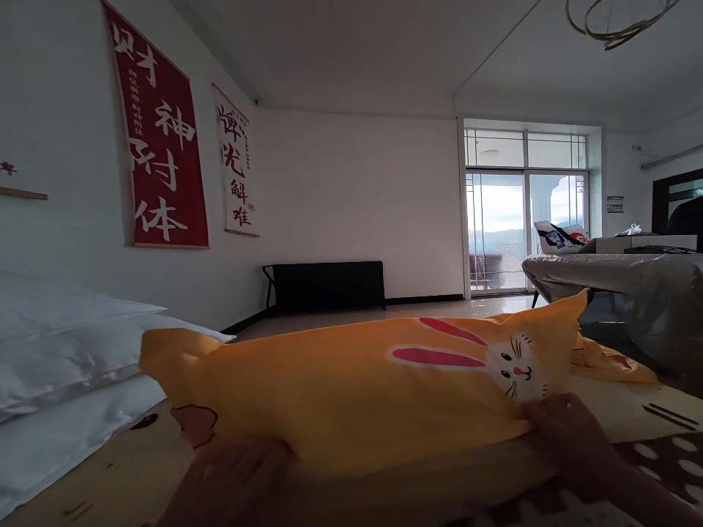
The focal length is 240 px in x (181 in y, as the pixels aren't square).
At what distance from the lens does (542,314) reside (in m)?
0.32

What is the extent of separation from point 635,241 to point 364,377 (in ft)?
5.08

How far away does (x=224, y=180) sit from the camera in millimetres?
2178

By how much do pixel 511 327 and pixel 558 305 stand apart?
0.10 m

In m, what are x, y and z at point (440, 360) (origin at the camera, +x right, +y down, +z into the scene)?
(0.125, 0.182, 0.313)

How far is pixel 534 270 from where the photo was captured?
1433mm

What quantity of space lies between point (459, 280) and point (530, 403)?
8.368 ft

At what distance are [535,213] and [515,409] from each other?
17.884 ft

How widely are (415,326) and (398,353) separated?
5.6 cm

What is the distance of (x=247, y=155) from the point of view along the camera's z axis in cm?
246.6

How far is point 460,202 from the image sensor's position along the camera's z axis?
248.9cm

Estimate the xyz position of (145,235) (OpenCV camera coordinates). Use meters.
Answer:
(-1.044, -0.195, 1.587)

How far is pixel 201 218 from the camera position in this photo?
194.0 centimetres

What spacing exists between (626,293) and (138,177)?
8.330 feet

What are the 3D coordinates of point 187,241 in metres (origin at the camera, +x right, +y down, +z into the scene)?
(-0.999, -0.186, 1.843)

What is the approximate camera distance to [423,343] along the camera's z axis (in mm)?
328

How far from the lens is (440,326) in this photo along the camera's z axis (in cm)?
34.7

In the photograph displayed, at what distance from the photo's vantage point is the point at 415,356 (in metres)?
0.32
